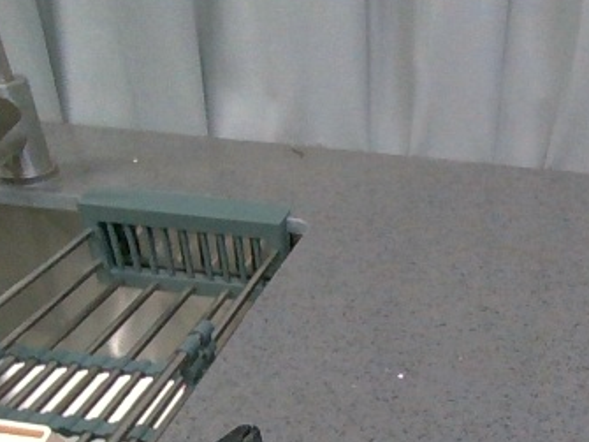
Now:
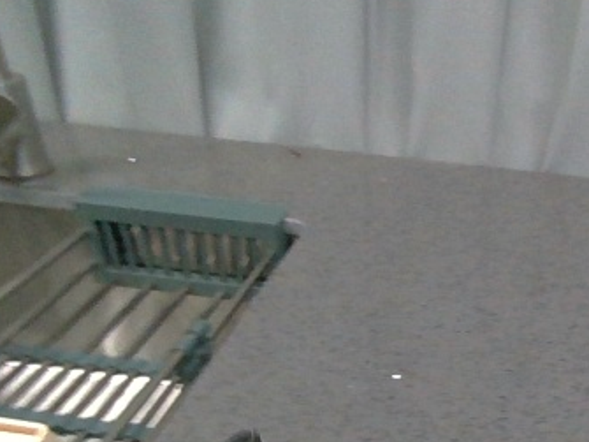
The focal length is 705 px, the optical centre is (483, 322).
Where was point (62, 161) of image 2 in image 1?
[65, 162]
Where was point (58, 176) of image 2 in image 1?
[62, 178]
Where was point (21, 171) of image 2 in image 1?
[25, 173]
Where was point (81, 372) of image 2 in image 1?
[86, 373]
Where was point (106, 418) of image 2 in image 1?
[111, 419]
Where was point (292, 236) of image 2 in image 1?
[296, 236]
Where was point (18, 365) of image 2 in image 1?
[23, 366]
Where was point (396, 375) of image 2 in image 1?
[400, 375]
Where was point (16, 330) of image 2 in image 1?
[21, 332]
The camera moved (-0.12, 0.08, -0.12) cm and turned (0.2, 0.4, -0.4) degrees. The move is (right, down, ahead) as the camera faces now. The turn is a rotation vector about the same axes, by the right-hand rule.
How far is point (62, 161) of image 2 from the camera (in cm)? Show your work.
Match in image 1: (65, 162)
Lens distortion: small
Without the rotation = (65, 162) rotated by (-0.2, -0.4, 0.4) degrees = (60, 161)
Disparity in x = 60 - 62 = -2 px, too small to triangulate
Depth by eye: about 70.7 cm
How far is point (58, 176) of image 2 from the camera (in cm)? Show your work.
Match in image 1: (62, 178)
Lens distortion: small
Without the rotation = (62, 178) rotated by (-0.2, -0.4, 0.4) degrees = (57, 177)
Disparity in x = 57 - 58 = -1 px, too small to triangulate
Depth by eye: about 67.7 cm
